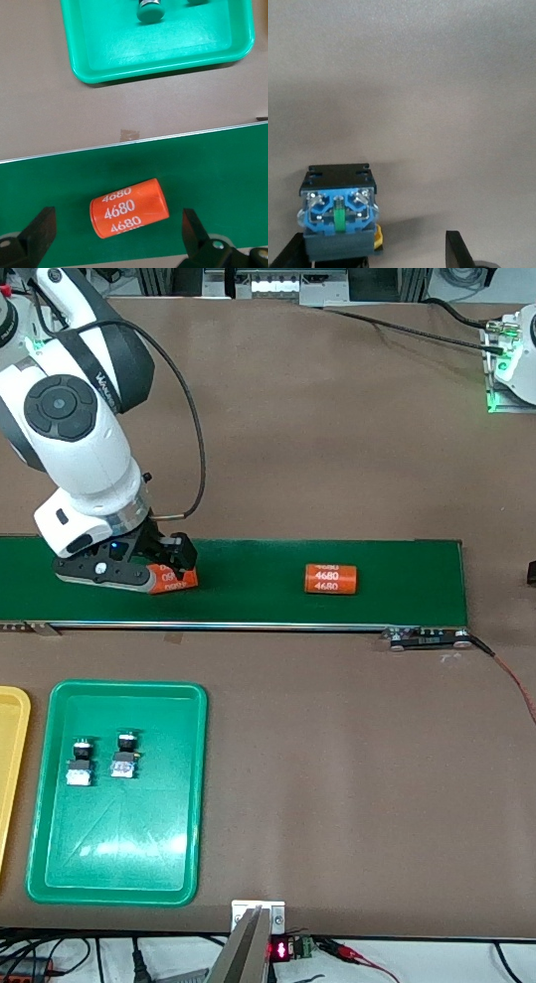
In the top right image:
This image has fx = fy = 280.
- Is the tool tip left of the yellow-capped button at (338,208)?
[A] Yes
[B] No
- B
